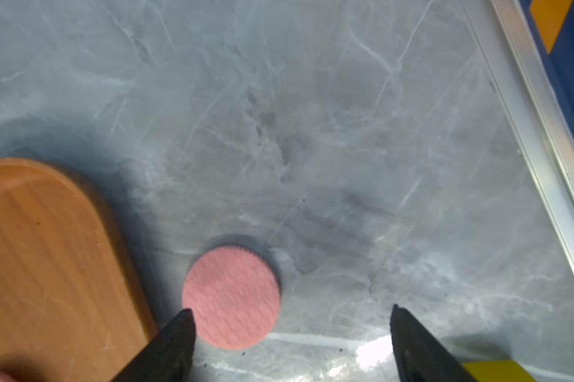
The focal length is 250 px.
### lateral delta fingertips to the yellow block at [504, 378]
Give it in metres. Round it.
right: 0.09 meters

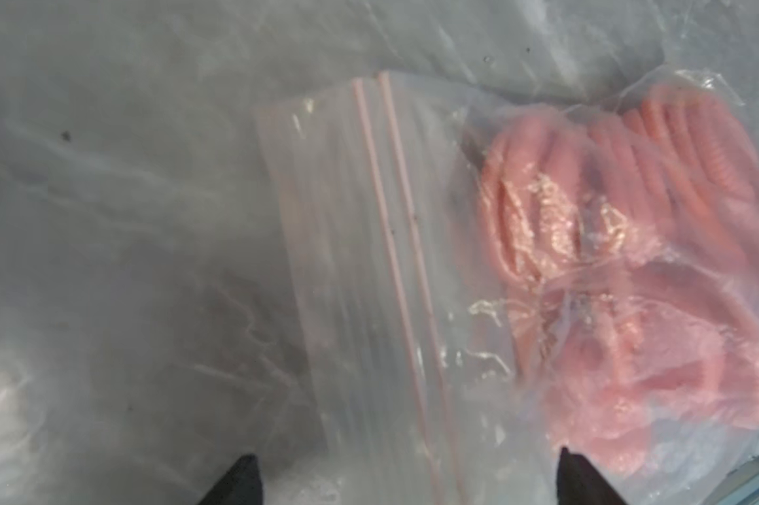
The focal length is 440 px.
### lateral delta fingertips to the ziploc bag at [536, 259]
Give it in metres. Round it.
right: 0.03 meters

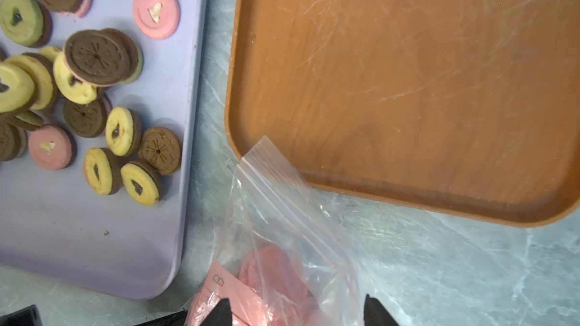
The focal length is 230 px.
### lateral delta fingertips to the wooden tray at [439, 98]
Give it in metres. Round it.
right: 0.09 meters

